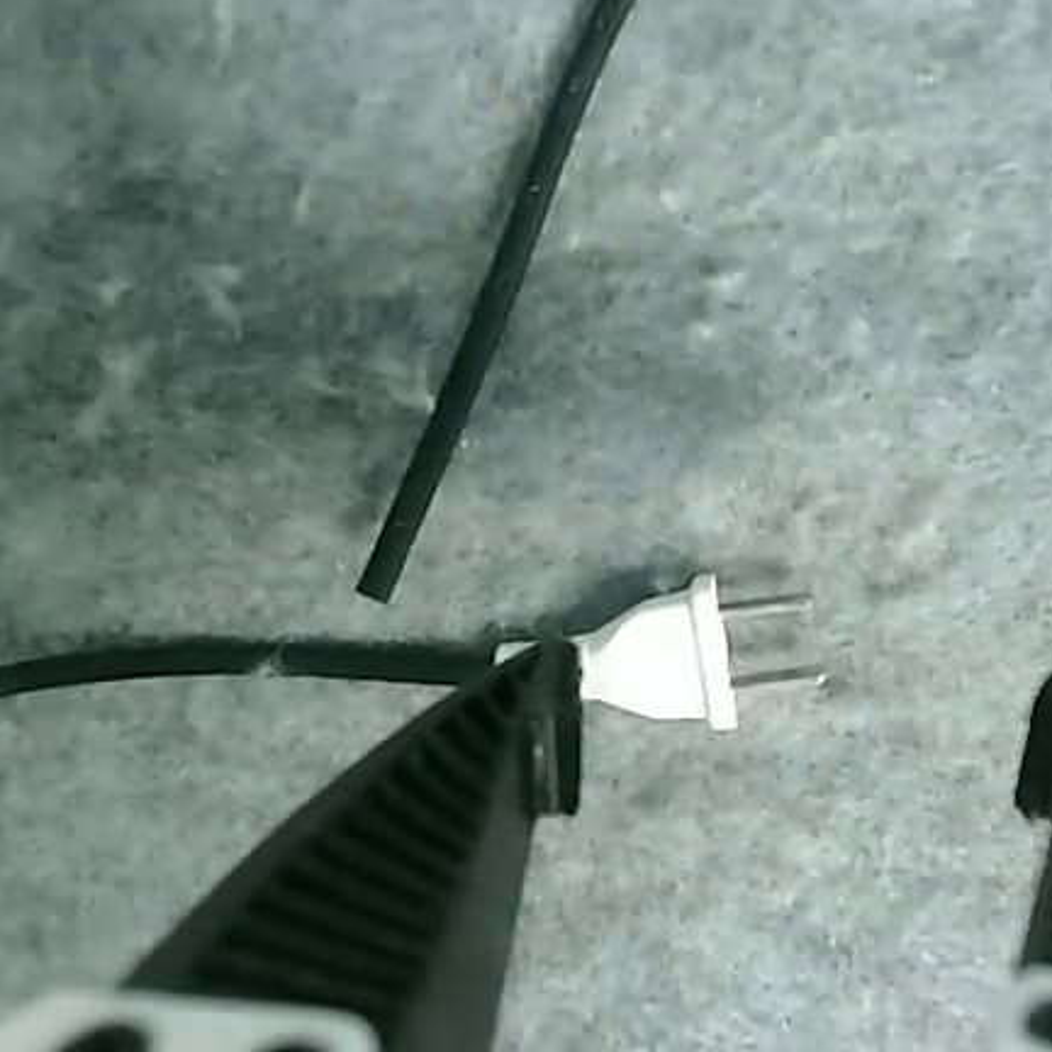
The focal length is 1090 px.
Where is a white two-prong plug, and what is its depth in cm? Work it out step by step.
Pixel: (658, 663)
Edge pixels: (672, 594), (730, 728)
Apparent size = √((730 − 672)² + (728 − 594)²) = 146 px
Physical size ≈ 2.4 cm
Distance from the camera = focal length × physical size / apparent size = 1090 × 2.4 / 146 = 17.9 cm
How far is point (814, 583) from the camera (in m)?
0.179
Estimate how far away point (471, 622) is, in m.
0.181
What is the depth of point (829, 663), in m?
0.180
